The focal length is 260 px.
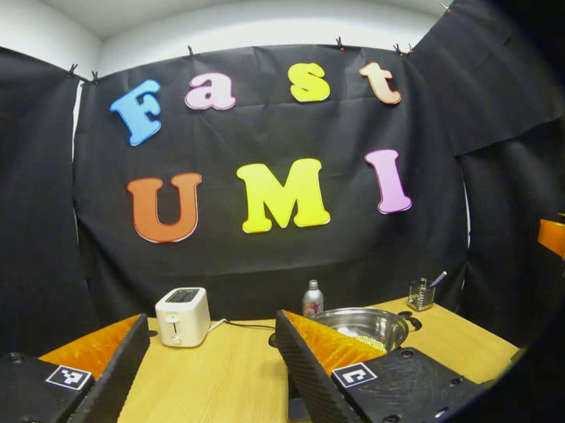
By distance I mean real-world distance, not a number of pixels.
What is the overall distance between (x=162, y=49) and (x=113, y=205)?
5.141 feet

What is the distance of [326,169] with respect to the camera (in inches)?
39.65

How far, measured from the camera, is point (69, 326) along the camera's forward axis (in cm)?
59.6

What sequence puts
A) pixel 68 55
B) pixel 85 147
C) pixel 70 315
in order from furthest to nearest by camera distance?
1. pixel 68 55
2. pixel 85 147
3. pixel 70 315

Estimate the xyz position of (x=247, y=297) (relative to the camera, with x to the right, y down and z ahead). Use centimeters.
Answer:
(-12.1, 37.8, 90.6)

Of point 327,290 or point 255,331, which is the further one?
point 327,290

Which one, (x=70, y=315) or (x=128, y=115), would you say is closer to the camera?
(x=70, y=315)

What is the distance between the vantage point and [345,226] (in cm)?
97.2

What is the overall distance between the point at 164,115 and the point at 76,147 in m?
0.455

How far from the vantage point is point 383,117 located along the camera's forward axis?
1.044 metres

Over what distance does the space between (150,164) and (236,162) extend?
352 mm

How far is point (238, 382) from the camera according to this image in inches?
17.01

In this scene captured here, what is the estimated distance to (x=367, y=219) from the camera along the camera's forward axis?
38.31 inches

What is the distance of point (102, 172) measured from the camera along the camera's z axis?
32.74 inches

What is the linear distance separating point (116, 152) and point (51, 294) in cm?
72.5

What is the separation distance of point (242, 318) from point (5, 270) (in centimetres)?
91.2

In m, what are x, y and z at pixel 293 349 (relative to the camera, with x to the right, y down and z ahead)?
(0.010, 0.077, 0.108)

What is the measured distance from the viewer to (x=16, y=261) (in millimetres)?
453

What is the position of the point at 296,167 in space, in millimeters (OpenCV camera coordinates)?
(61, -198, 991)

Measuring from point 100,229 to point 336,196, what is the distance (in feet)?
3.206

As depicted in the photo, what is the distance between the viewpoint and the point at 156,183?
0.882 metres

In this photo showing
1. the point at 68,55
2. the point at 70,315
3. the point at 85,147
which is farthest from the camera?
the point at 68,55

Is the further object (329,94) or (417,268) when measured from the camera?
(329,94)
